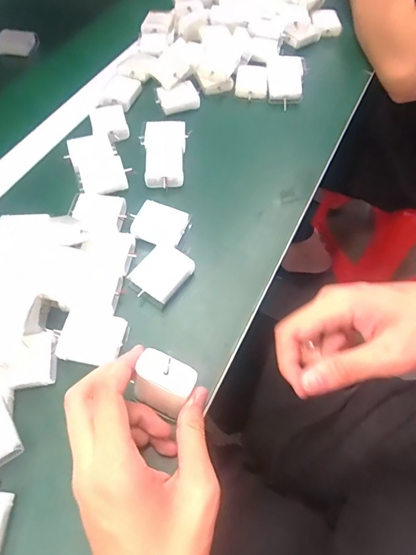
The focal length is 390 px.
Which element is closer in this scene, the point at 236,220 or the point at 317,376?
the point at 317,376

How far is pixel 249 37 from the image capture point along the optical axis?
0.538 meters

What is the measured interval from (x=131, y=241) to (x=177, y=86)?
0.239 meters

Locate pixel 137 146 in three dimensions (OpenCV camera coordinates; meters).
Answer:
(-0.082, -0.153, 0.444)

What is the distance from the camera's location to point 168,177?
418 millimetres

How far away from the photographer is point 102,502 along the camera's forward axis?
21.2 centimetres

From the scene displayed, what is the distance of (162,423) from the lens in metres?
0.283

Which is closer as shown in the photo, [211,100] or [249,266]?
[249,266]

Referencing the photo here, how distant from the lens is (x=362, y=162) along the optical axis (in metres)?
0.750

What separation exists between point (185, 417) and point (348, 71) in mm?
519

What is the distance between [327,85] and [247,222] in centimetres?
27.2

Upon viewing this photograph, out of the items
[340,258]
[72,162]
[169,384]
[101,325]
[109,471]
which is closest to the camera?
[109,471]

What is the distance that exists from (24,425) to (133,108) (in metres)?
0.383

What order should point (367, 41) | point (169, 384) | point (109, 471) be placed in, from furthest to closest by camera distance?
point (367, 41), point (169, 384), point (109, 471)

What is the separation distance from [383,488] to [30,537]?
0.324 m

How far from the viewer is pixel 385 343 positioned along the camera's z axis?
0.264 meters

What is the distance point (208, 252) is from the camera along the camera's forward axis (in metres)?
0.383

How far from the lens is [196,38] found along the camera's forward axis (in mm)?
545

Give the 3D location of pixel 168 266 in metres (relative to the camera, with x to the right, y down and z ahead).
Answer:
(-0.038, -0.011, 0.366)

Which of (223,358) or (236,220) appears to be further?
(236,220)

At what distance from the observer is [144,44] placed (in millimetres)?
546

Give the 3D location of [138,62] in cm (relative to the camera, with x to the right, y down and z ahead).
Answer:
(-9.4, -29.1, 51.1)

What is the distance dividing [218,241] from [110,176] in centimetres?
14.1
